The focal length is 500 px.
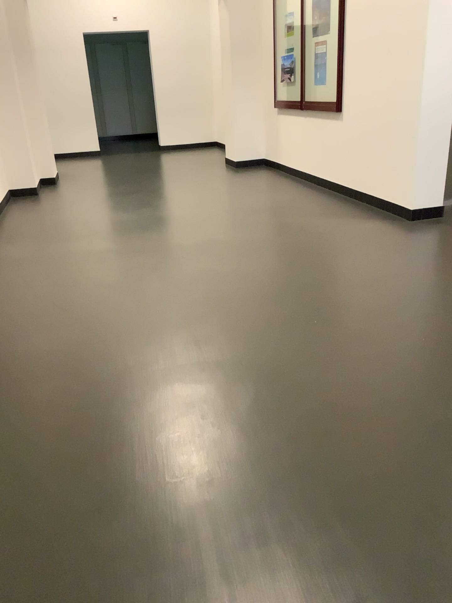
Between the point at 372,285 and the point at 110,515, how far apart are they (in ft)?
6.65

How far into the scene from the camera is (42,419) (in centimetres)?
188

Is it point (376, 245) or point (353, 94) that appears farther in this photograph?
point (353, 94)

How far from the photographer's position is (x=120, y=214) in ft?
15.9

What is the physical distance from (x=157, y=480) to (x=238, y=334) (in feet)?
3.32

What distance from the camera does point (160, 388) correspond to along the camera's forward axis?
2031 millimetres

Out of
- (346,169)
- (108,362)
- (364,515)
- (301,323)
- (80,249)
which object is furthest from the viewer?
(346,169)

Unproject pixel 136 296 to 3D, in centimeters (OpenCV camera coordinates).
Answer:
(-52, 1, 297)

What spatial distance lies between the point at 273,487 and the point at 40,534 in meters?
0.67

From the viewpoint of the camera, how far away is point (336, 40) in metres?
4.87

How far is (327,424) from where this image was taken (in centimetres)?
176

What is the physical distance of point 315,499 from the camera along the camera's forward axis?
1.44m

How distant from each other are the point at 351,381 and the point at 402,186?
8.78ft

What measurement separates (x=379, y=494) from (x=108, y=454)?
2.83ft

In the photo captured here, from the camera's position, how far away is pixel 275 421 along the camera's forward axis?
5.88 ft

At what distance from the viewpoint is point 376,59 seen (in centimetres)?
424

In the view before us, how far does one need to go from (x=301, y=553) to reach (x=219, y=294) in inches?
70.7

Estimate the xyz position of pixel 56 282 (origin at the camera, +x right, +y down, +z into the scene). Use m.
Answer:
(-1.10, -0.08, 3.27)

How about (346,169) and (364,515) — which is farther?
(346,169)

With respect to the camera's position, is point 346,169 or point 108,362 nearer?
point 108,362

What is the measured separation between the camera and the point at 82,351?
93.4 inches

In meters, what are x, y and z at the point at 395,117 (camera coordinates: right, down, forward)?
(1.40, -1.45, 4.10)

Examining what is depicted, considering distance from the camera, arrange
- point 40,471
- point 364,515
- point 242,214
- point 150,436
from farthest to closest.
point 242,214 > point 150,436 > point 40,471 > point 364,515
